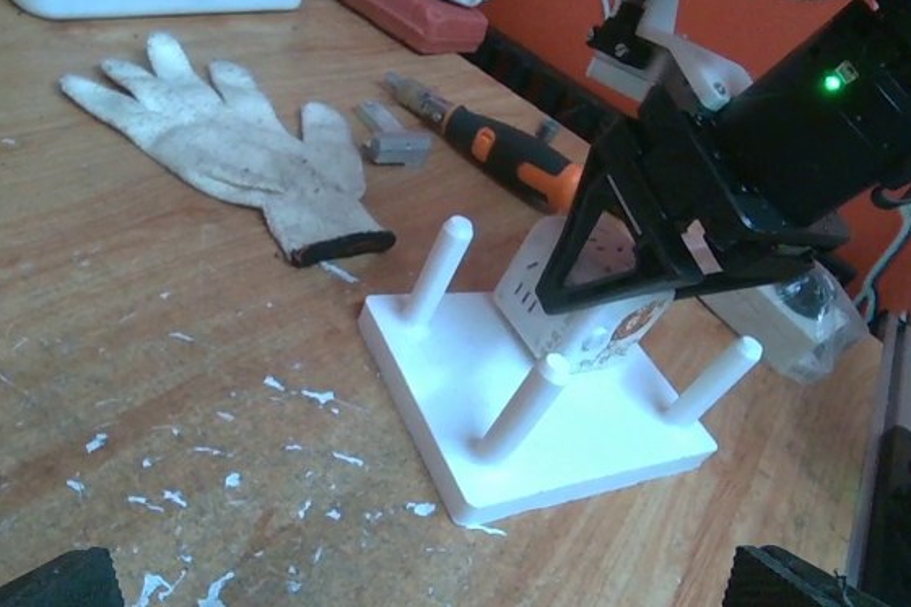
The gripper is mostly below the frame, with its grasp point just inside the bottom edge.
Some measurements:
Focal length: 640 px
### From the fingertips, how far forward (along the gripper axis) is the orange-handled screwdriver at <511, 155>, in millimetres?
410 millimetres

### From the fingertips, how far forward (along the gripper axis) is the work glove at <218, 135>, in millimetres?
323 millimetres

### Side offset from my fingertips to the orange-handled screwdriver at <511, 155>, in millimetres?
65 millimetres to the right

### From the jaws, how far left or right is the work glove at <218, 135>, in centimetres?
12.2 centimetres to the left

